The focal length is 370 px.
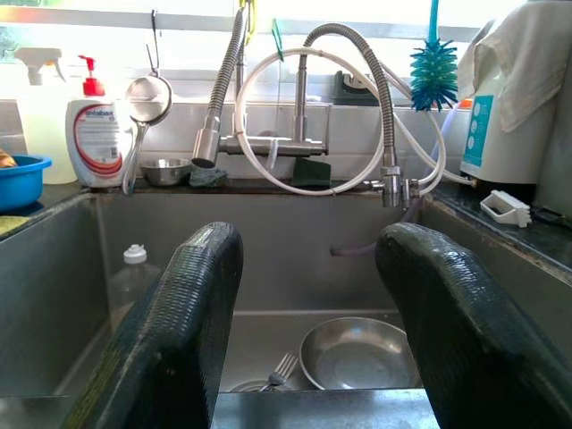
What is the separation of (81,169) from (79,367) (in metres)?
0.278

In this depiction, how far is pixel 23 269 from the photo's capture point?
15.17 inches

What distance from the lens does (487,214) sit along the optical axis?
17.85 inches

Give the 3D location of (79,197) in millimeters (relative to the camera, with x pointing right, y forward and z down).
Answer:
(-294, 505, -20)

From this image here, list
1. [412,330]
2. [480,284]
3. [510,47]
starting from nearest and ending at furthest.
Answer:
[480,284], [412,330], [510,47]

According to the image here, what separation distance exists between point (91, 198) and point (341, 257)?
39.8 centimetres

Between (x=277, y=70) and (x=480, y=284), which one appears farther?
(x=277, y=70)

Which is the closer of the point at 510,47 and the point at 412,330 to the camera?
the point at 412,330

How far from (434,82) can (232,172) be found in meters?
0.325

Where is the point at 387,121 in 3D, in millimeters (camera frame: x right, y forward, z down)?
(125, 447, -113)

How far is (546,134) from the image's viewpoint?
0.464m

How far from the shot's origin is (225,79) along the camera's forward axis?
1.235 ft

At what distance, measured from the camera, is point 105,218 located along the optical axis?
0.552m

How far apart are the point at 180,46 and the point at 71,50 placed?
6.91 inches

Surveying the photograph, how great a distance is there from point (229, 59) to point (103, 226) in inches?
13.20

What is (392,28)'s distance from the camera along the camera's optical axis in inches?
22.41

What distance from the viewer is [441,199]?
52.1 centimetres

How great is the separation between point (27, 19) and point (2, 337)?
0.461 m

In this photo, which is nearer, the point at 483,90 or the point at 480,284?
the point at 480,284

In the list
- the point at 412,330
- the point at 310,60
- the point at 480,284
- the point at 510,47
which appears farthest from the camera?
the point at 310,60

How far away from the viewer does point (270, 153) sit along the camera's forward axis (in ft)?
1.714

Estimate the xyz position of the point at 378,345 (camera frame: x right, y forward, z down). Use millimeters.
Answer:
(136, 535, 199)

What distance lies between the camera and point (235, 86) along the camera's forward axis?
0.538 meters
